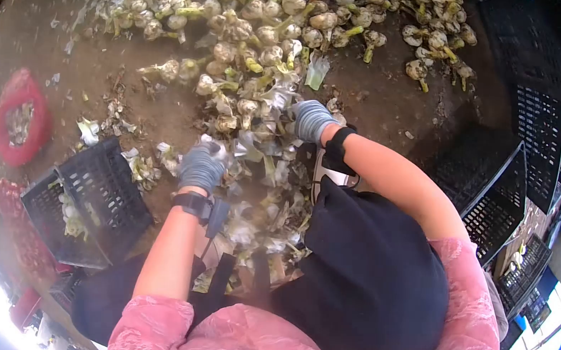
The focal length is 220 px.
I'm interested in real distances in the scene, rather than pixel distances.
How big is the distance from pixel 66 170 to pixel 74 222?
363 mm

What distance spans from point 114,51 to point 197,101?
0.960 feet

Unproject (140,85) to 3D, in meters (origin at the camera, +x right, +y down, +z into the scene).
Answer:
(-0.333, -0.230, 0.424)

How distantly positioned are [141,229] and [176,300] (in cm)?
39.1

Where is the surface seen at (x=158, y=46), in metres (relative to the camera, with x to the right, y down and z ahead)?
(-0.271, -0.309, 0.389)

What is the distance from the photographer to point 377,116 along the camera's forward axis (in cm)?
47.2

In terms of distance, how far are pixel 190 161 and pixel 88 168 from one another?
0.917 feet

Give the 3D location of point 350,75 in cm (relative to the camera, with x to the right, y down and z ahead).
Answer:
(15.9, -22.4, 43.8)

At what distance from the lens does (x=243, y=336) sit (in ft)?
0.670

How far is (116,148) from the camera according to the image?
0.470m

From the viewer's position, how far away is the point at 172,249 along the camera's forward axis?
0.887ft

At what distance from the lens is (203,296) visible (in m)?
0.444

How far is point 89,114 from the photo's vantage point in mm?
429

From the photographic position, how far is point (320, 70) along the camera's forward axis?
0.436m

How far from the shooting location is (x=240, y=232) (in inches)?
20.10

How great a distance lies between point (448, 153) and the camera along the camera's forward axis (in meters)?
0.480
